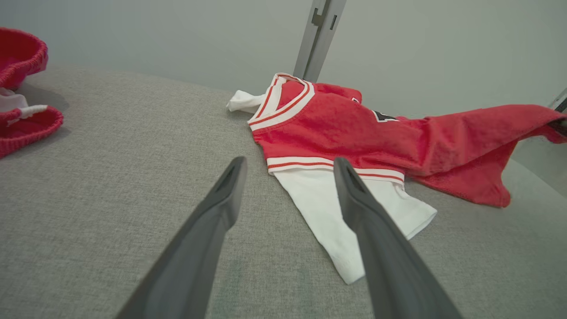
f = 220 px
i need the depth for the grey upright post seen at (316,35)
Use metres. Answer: 0.589
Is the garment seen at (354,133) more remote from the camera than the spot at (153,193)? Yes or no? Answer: Yes.
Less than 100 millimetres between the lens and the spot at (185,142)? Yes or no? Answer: No.
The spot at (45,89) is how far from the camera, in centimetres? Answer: 24.3
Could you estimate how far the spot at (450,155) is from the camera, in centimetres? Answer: 24.9
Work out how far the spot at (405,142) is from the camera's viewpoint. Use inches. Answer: 9.6
